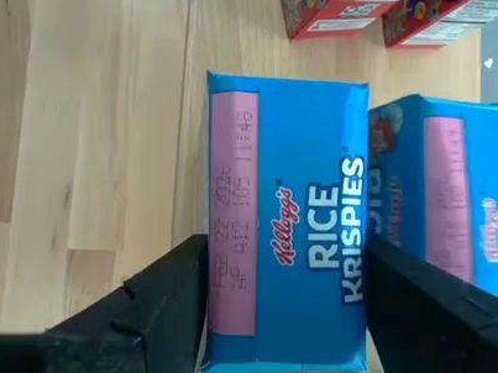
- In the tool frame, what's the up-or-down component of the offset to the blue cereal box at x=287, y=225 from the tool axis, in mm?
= up: 14
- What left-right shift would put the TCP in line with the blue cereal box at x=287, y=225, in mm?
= left: 2
